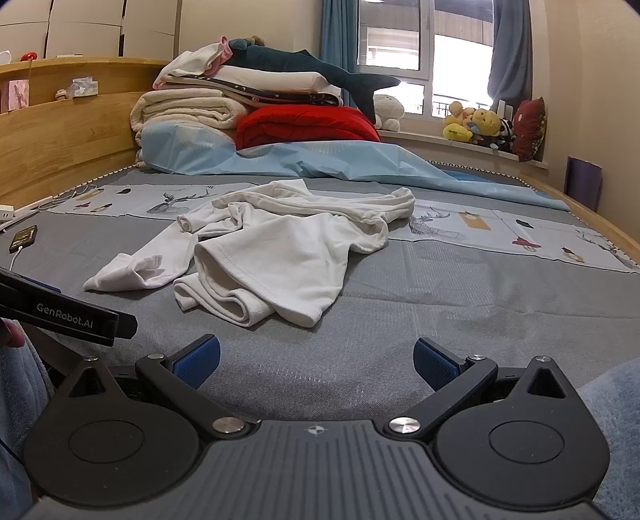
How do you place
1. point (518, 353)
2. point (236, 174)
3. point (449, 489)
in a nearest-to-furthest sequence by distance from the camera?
point (449, 489) → point (518, 353) → point (236, 174)

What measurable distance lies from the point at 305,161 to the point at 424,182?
1.345 feet

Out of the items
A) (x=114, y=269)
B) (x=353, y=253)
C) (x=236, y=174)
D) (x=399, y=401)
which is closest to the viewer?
(x=399, y=401)

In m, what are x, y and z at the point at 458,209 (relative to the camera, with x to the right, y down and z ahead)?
(0.375, -0.152, 0.715)

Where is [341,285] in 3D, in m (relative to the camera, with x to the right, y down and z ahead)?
(0.029, 0.021, 0.360)

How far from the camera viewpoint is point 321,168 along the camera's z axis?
97.3 cm

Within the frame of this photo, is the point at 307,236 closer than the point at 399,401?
No

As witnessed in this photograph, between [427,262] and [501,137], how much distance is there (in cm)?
150.0

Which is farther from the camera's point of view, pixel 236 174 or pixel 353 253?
pixel 236 174

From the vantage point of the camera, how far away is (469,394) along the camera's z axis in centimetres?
6.6

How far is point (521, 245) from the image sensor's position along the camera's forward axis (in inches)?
20.77

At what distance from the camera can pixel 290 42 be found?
4.304 ft

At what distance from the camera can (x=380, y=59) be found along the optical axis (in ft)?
6.36

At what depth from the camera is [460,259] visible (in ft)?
1.49

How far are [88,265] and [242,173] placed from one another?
719 mm

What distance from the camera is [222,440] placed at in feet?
0.17

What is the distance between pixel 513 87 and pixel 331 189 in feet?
5.92

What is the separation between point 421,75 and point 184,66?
1.81 m

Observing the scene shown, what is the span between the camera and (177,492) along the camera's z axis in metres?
0.04

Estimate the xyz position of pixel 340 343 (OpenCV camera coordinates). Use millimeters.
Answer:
(22, 73, 279)

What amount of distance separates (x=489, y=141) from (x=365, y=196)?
1.20m

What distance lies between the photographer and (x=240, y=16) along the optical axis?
4.126ft

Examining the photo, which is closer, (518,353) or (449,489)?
(449,489)
